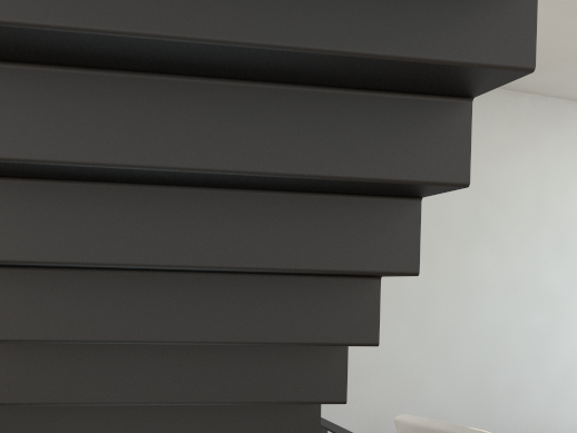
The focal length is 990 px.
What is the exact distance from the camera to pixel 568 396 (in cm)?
643

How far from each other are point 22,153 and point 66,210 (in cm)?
27

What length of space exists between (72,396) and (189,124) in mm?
939

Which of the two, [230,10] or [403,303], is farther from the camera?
[403,303]

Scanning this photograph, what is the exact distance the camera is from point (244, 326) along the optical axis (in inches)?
88.6

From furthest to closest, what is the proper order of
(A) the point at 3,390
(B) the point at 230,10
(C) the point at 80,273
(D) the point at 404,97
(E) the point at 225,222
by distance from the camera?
(A) the point at 3,390 > (C) the point at 80,273 > (E) the point at 225,222 > (D) the point at 404,97 > (B) the point at 230,10

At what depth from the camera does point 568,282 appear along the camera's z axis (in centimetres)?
647

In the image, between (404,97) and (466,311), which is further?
(466,311)

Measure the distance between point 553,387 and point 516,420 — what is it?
370 mm

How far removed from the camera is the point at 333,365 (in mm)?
2548

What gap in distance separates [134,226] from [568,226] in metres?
5.01

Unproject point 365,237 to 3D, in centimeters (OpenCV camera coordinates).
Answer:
(16, 4, 208)

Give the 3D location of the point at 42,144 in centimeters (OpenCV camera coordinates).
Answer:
(-41, -12, 169)

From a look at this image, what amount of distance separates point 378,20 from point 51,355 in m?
1.25

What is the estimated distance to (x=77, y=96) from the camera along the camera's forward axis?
171 cm

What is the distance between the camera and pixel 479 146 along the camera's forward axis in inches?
242

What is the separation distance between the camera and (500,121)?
6.23 metres

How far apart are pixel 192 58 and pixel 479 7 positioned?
1.54 feet

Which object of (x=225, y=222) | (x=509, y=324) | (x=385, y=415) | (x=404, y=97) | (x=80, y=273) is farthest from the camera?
(x=509, y=324)

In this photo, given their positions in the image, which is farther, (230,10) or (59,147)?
(59,147)

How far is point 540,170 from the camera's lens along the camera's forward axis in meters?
6.38

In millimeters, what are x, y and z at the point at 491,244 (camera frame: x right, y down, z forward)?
(1266, 174, 6150)

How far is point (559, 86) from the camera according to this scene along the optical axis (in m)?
6.12
